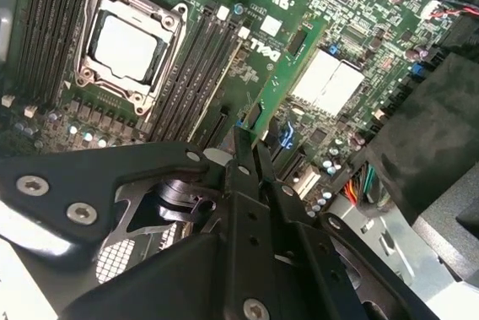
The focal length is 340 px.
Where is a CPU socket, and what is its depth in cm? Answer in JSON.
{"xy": [132, 38], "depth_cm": 26.4}
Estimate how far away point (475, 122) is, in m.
0.194
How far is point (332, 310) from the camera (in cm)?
7.4
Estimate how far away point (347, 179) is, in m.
0.300
